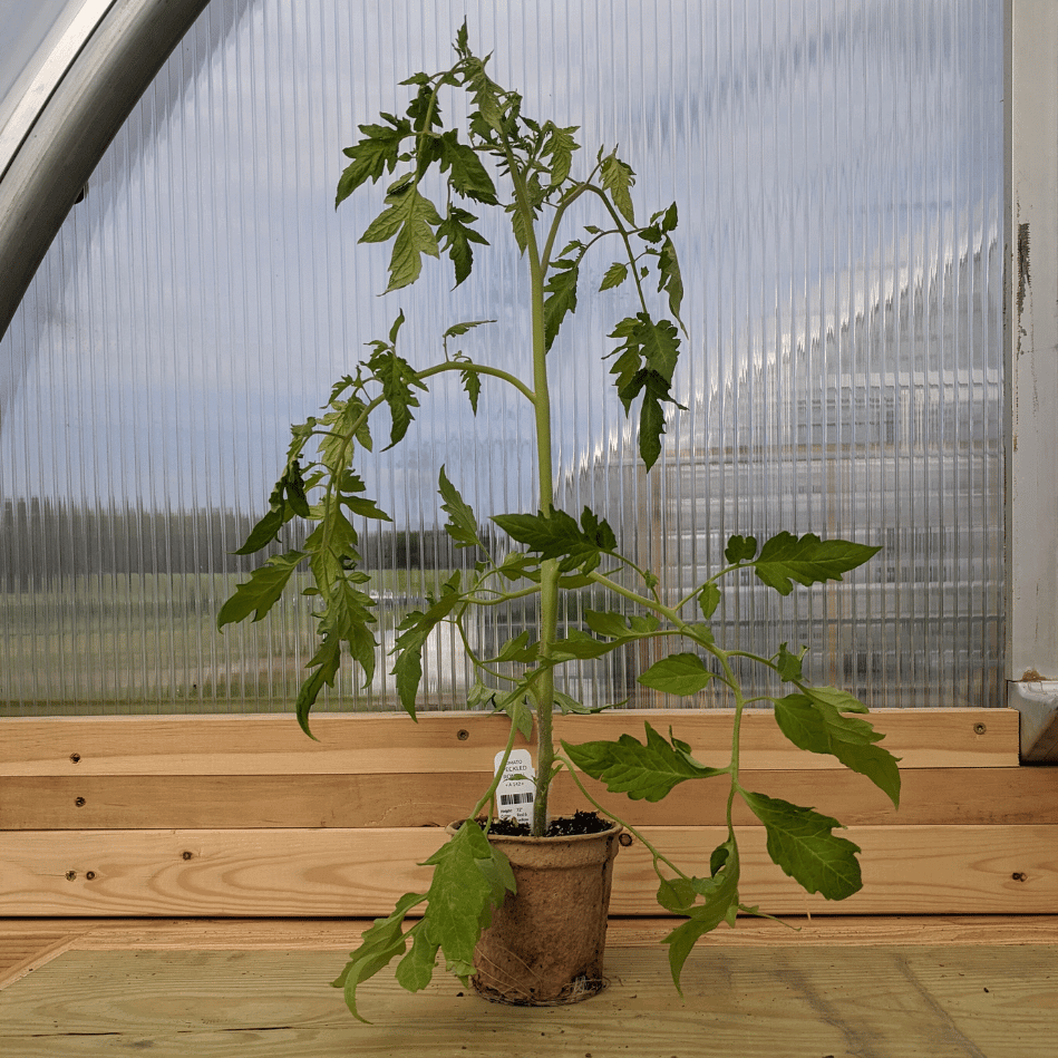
Does a 2 cm opening suffice to grasp the serrated leaf at 638,765 across its width?
No

Does a 4.6 cm opening suffice to grasp the white plant tag across its width?
Yes

Does a 20 cm opening suffice to grasp the biodegradable fiber pot across its width?
Yes

So which is further, the white plant tag or the serrated leaf at 638,765?
The white plant tag

